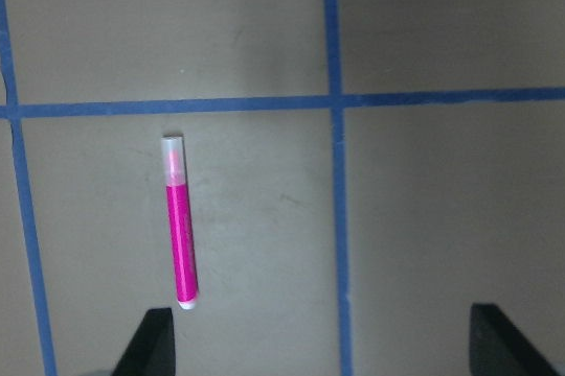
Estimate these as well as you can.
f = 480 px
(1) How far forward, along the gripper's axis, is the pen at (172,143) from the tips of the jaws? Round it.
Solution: 0.19 m from the fingertips.
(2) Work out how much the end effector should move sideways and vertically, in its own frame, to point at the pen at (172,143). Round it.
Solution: Go 0.09 m to the left and 0.04 m up.
